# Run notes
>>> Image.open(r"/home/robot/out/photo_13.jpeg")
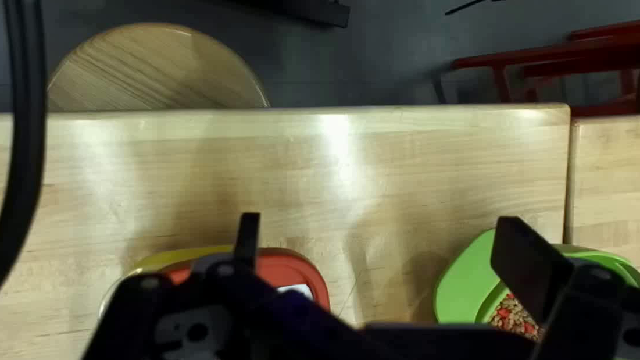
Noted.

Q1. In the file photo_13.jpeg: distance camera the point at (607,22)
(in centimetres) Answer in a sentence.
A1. The camera's distance to the point at (607,22) comes out to 172.3 cm.

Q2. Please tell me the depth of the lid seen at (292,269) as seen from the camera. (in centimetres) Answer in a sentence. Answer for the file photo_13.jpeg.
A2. The z-distance from the camera to the lid seen at (292,269) is 24.7 cm.

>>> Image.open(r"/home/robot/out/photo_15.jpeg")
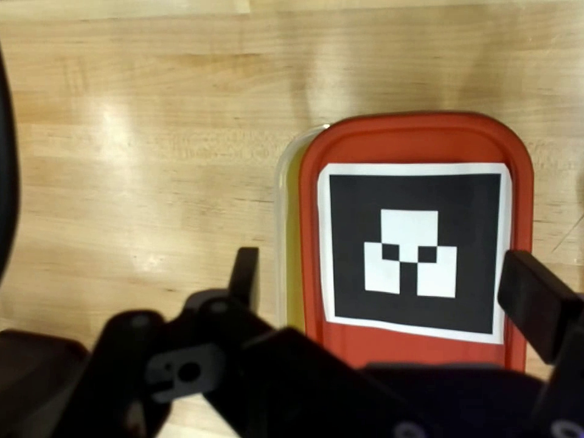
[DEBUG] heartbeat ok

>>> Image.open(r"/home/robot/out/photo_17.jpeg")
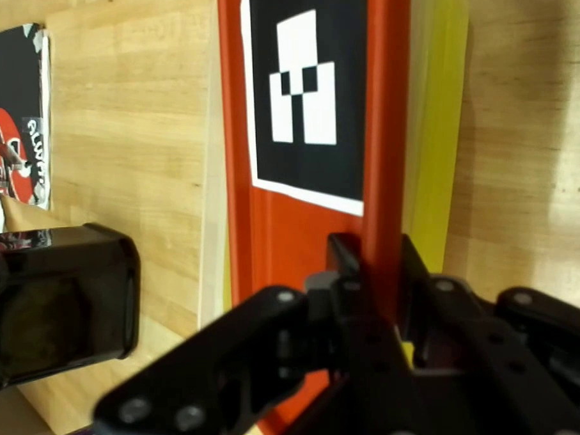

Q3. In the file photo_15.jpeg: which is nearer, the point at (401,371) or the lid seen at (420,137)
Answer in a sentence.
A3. The point at (401,371) and the lid seen at (420,137) differ in depth, and the closer of them is the point at (401,371).

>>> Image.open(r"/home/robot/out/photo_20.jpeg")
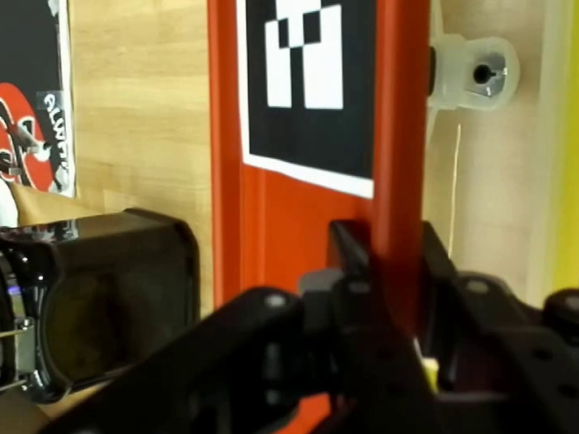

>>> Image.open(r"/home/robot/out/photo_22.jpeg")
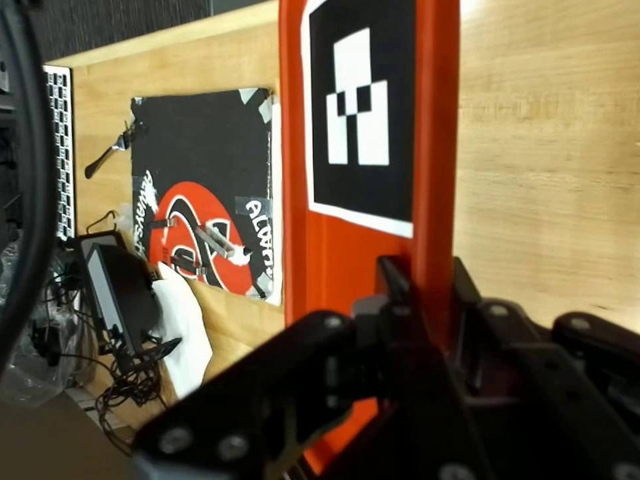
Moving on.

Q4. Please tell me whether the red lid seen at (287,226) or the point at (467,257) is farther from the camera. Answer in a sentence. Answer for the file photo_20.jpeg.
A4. Of the red lid seen at (287,226) and the point at (467,257), the more remote from the camera is the point at (467,257).

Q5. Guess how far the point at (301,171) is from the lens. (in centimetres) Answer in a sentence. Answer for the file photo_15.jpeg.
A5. From where the picture was taken, the point at (301,171) is about 23.8 cm away.

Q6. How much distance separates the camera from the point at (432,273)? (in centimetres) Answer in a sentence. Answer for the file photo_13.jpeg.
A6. Looking through the camera, the point at (432,273) is about 37.7 cm away.

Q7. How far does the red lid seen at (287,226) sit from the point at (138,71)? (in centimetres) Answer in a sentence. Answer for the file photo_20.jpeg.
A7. The segment joining the point at (138,71) and the red lid seen at (287,226) has a length of 34.7 cm.

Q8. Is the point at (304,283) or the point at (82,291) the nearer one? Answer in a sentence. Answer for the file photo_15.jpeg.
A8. Between the point at (304,283) and the point at (82,291), the one closer to the camera is the point at (304,283).

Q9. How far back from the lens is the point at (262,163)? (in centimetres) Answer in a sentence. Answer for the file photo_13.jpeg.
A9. Along the camera's viewing axis, the point at (262,163) is 31.8 cm out.

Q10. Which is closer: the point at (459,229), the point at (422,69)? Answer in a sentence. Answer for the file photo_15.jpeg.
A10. Looking at the point at (459,229) and the point at (422,69), the camera sits closer to the point at (459,229).

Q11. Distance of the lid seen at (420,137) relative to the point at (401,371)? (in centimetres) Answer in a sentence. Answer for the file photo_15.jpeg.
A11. The Euclidean distance from the point at (401,371) to the lid seen at (420,137) measures 14.9 cm.

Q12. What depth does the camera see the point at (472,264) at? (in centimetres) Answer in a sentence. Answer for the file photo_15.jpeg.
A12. The camera is separated from the point at (472,264) by 22.7 cm.

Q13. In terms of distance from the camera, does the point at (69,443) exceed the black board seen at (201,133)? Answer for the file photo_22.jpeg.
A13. yep

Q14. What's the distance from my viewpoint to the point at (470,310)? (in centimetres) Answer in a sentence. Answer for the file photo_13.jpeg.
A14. Along the camera's viewing axis, the point at (470,310) is 30.6 cm out.

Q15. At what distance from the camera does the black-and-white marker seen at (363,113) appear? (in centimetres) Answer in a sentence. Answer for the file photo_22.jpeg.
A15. The photo places the black-and-white marker seen at (363,113) at a depth of 18.4 cm.

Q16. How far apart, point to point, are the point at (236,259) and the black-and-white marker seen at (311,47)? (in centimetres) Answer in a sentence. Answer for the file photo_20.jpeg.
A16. The Euclidean distance from the point at (236,259) to the black-and-white marker seen at (311,47) measures 9.8 cm.

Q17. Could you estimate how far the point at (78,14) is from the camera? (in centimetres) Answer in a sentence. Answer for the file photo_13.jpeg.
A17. Along the camera's viewing axis, the point at (78,14) is 114.9 cm out.

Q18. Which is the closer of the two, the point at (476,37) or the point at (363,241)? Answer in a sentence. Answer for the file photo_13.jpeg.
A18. Between the point at (476,37) and the point at (363,241), the one that comes first in depth is the point at (363,241).

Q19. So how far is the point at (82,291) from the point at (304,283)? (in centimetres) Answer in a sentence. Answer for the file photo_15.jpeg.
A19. The estimated distance from the point at (304,283) to the point at (82,291) is 23.9 cm.

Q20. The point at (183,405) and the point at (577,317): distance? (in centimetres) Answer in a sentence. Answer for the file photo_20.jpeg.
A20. The 3D distance between the point at (183,405) and the point at (577,317) comes to 7.7 cm.

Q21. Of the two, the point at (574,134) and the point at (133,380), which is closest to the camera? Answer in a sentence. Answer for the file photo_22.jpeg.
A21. Of the point at (574,134) and the point at (133,380), the lower depth value goes to the point at (574,134).

